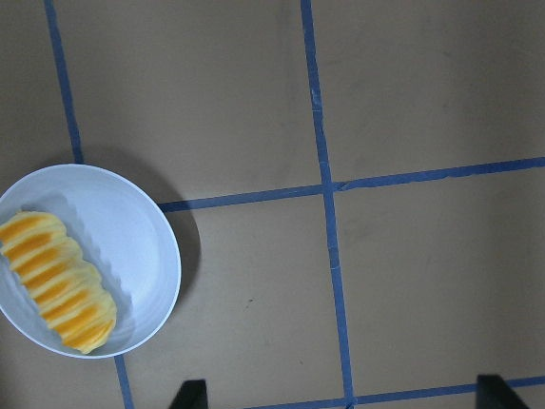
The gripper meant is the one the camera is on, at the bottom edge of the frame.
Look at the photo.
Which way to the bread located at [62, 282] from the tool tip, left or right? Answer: left
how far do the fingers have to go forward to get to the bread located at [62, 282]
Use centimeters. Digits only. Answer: 26.4
